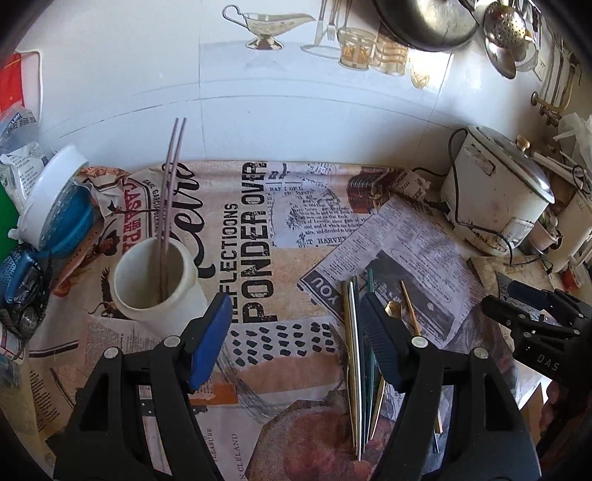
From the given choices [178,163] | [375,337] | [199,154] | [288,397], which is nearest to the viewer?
[375,337]

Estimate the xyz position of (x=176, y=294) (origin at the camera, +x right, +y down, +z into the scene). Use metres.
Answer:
(-0.101, 0.047, 0.169)

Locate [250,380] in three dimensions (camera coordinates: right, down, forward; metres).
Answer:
(-0.050, 0.154, 0.209)

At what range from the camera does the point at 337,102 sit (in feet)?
1.10

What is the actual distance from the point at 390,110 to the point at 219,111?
0.31m

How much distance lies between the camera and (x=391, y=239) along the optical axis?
0.37m

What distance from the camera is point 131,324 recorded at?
0.22m

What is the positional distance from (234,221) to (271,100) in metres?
0.21

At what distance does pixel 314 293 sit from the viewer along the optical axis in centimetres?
29.1

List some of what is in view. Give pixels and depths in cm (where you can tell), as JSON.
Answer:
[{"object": "blue-and-white strainer tub", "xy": [56, 200]}, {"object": "printed cloth", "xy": [259, 352], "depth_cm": 23.3}, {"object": "white cup", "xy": [155, 281], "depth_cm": 20.3}]

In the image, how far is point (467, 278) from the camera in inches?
12.98

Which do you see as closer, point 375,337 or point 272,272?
point 375,337

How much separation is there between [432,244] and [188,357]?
433 millimetres

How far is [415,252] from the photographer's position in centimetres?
35.9

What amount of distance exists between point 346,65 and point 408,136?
0.669 feet

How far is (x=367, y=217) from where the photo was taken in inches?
15.89

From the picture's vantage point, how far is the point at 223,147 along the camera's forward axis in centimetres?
36.5

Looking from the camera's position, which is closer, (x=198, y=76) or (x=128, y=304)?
(x=128, y=304)
